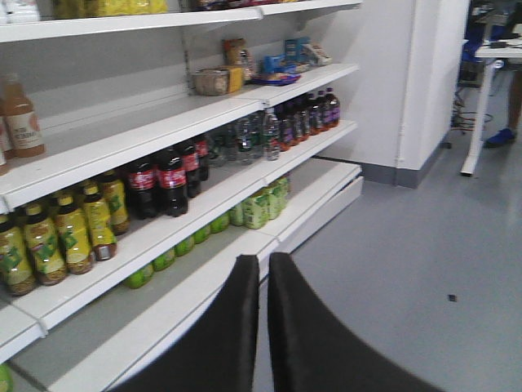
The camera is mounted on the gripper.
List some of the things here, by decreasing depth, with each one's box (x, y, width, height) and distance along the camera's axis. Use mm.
- white table: [461, 38, 61, 138]; 2237 mm
- white shelf: [233, 64, 127, 43]; 1782 mm
- clear plastic bottle: [263, 108, 17, 53]; 1640 mm
- clear plastic bottle: [236, 118, 17, 47]; 1638 mm
- yellow package: [219, 65, 25, 28]; 1592 mm
- dark cola bottle: [192, 133, 18, 48]; 1464 mm
- dark cola bottle: [174, 140, 27, 58]; 1333 mm
- dark cola bottle: [155, 146, 33, 71]; 1219 mm
- dark cola bottle: [126, 156, 33, 64]; 1200 mm
- yellow bottle: [100, 170, 30, 65]; 1126 mm
- yellow bottle: [83, 184, 34, 77]; 1033 mm
- yellow bottle: [55, 194, 40, 80]; 984 mm
- white shelf: [0, 96, 260, 113]; 969 mm
- yellow bottle: [24, 203, 43, 82]; 941 mm
- clear plastic bottle: [4, 74, 41, 84]; 935 mm
- yellow bottle: [0, 215, 36, 81]; 931 mm

